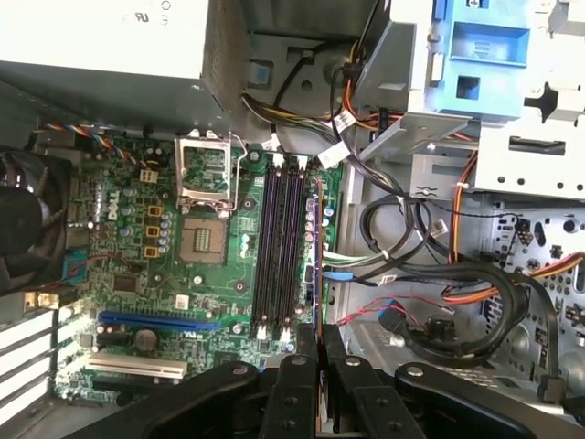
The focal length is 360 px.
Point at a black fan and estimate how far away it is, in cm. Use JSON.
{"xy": [35, 182], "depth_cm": 24.1}
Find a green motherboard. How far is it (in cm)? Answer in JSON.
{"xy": [155, 261], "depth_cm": 32.8}
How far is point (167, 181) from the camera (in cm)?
32.6
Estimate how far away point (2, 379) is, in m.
0.273
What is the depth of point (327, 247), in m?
0.314
